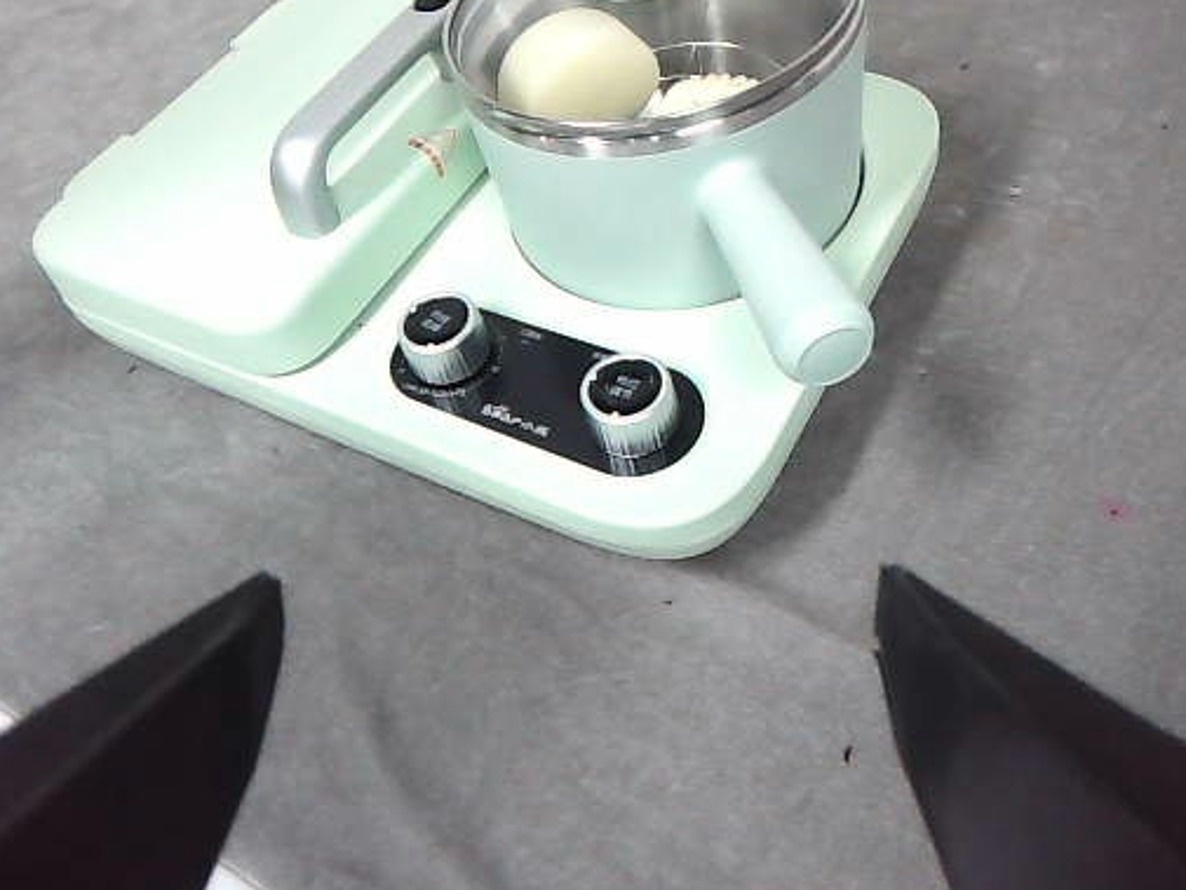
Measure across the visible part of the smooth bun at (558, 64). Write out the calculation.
Actual size ≈ 6.3 cm
Edge pixels: (501, 64), (658, 64)
Apparent size = 658 − 501 = 157 px
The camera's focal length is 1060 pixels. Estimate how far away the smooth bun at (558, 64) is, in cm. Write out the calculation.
Depth = focal length × actual size ÷ apparent size = 1060 × 6.3 ÷ 157 = 42.5 cm
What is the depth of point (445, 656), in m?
0.400
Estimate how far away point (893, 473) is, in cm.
41.2
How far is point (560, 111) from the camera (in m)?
0.423
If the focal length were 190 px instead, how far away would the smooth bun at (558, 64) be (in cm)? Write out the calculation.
Depth = focal length × actual size ÷ apparent size = 190 × 6.3 ÷ 157 = 7.6 cm
